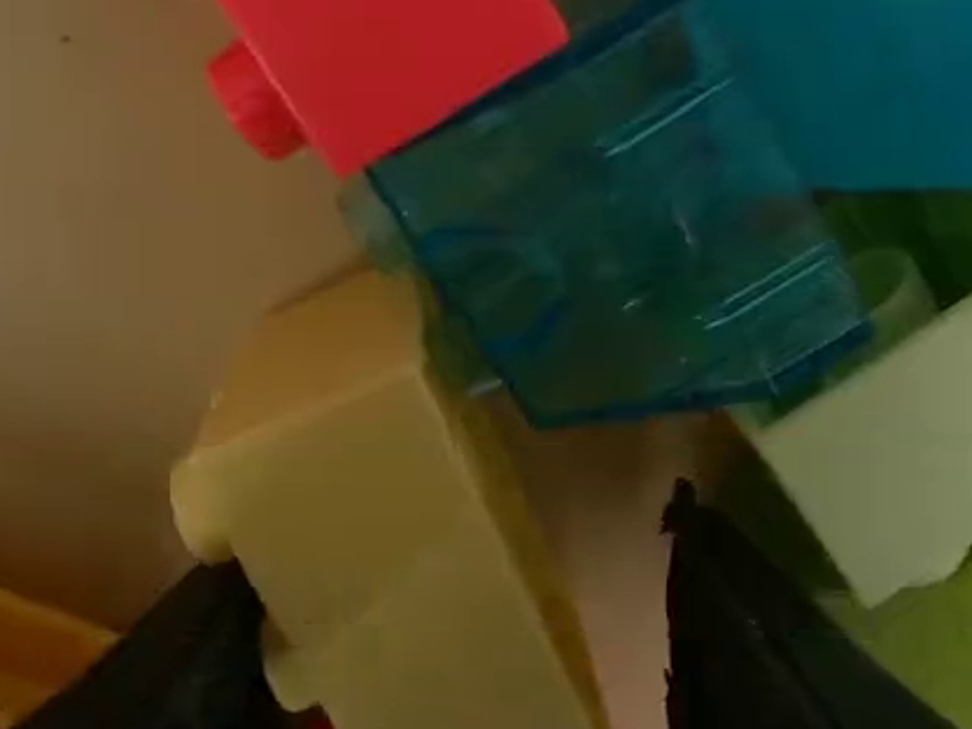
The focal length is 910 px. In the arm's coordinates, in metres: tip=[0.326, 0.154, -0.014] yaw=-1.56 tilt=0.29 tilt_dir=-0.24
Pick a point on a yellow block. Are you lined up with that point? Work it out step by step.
Yellow block: at (397, 560)
Spot straight below the gripper: (481, 560)
Gap right in the image ≈ -0.008 m
Gap up in the image ≈ 0.014 m
Image right, in the arm's axes = (cos(yaw), sin(yaw)) = (cos(-1.56), sin(-1.56)) = (0.011, -1.000)
Image up, in the arm's axes = (-sin(yaw), cos(yaw)) = (1.000, 0.011)
Move = gap right × image right + gap up × image up = -0.008 × (0.011, -1.000) + 0.014 × (1.000, 0.011) = (0.014, 0.008) m
Target = tip + move = (0.326, 0.154) + (0.014, 0.008) = (0.340, 0.162) m
Distance to move = √(0.014² + 0.008²) = 0.016 m
Lined up (within 0.02 m)? 0.016 < 0.02, so yes
